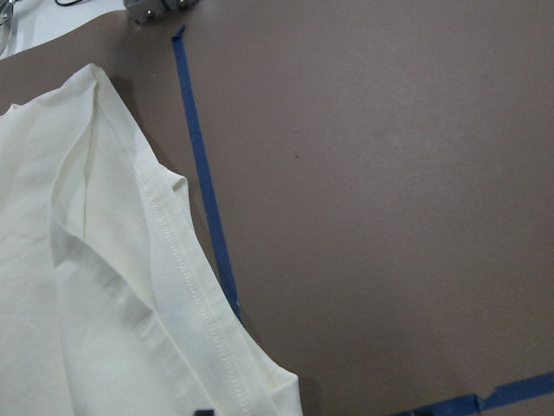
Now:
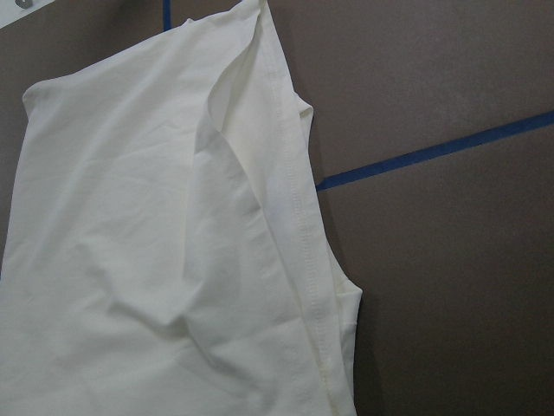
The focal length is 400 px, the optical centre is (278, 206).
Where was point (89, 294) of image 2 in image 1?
out of view
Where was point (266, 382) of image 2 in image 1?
out of view
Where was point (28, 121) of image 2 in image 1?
out of view
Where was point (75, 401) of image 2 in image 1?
out of view
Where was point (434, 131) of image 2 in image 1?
out of view
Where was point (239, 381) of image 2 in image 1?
out of view
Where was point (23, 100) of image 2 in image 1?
out of view
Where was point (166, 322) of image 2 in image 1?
out of view
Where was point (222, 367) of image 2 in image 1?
out of view
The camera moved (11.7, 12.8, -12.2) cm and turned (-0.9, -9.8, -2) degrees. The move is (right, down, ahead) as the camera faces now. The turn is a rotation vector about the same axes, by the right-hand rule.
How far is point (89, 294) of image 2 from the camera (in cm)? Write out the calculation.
Match in image 1: out of view, so can't triangulate
Estimated depth ≈ 36.2 cm
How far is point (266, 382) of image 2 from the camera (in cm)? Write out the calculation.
Match in image 1: out of view, so can't triangulate
Estimated depth ≈ 28.3 cm
